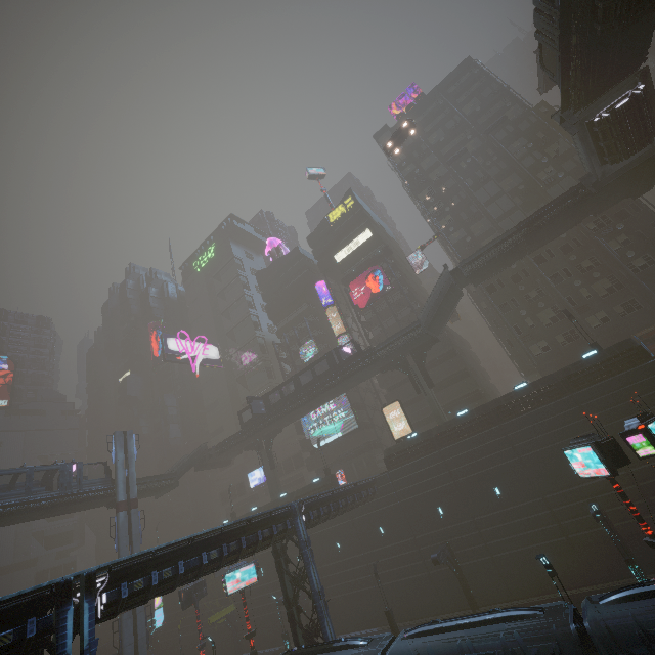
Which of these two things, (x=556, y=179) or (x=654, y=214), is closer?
(x=654, y=214)

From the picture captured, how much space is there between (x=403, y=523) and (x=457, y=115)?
56.3 metres

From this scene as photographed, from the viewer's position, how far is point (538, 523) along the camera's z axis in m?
25.9

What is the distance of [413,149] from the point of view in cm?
5362

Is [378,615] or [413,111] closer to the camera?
[378,615]

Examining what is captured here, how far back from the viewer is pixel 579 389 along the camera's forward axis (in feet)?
86.8

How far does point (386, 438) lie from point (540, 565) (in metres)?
27.2

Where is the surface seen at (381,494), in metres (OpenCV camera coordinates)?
(5.49, 17.10, 33.47)

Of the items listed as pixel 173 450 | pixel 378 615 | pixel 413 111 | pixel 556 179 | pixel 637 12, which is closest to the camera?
pixel 637 12

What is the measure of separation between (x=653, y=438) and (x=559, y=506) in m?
15.3

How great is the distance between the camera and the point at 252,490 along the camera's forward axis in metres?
63.2

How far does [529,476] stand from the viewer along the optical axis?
26984 millimetres

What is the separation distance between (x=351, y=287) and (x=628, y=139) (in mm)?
34245

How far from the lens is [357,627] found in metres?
32.3

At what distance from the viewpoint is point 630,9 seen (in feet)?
59.0

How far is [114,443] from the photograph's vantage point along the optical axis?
39125mm

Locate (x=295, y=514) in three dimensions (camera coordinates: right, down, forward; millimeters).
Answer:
(-2339, 13554, 23766)

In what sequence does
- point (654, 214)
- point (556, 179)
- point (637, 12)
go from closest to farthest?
point (637, 12) → point (654, 214) → point (556, 179)

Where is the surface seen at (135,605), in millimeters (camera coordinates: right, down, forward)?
(-8730, 12640, 14898)

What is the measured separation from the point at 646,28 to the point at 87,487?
60628mm

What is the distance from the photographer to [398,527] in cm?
3203

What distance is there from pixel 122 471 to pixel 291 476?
28808 mm

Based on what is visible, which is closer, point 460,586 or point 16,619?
point 16,619
